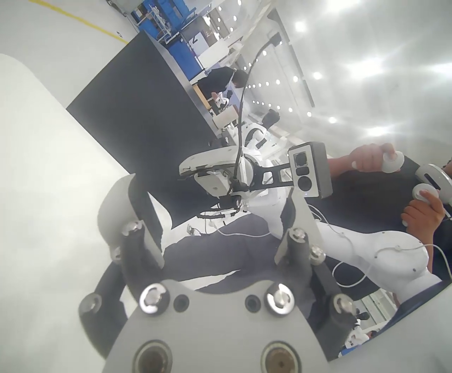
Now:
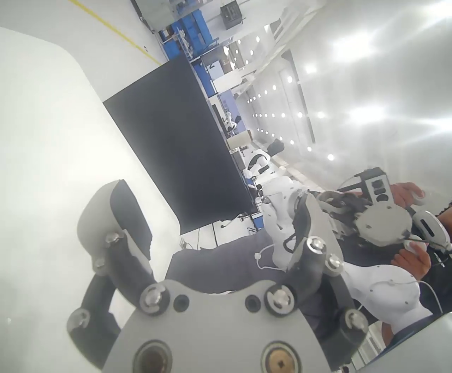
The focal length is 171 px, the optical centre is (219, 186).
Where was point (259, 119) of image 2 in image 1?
[253, 90]
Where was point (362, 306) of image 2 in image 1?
[365, 276]
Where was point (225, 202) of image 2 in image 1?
hidden
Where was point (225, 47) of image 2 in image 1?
[205, 17]
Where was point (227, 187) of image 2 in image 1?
hidden
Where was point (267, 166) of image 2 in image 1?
[264, 139]
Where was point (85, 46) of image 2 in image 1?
[55, 44]
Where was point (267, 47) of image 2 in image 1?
[250, 10]
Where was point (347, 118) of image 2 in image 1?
[346, 75]
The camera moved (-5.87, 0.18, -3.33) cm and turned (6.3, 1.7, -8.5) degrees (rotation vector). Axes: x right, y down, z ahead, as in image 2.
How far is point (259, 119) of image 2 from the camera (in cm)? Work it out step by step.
Same point in image 1: (253, 90)
Lens distortion: small
Corrected for the turn = (253, 90) rotated by (-6.3, -1.7, 8.5) degrees = (258, 119)
Parallax in x = 258 − 259 = -1 px, too small to triangulate
Depth by eye ≈ 649.5 cm
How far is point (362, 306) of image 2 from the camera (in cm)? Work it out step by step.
Same point in image 1: (365, 276)
Lens distortion: too large to triangulate
Depth by eye ≈ 42.0 cm
